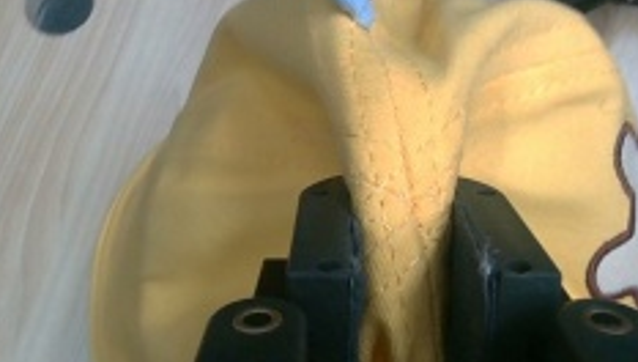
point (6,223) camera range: 15.7 in.
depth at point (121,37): 17.1 in.
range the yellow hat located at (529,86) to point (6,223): 14.6 in.
